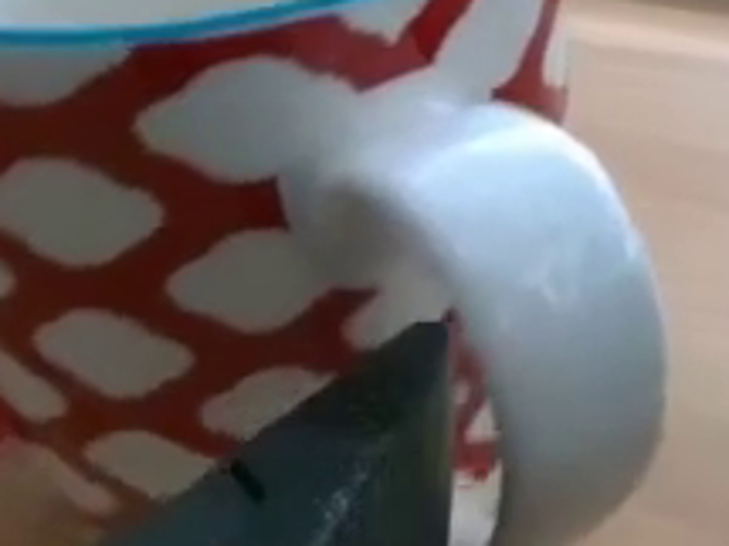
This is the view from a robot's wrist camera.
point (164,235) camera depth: 4.1 inches
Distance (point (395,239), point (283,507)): 1.2 inches
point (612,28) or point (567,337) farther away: point (612,28)
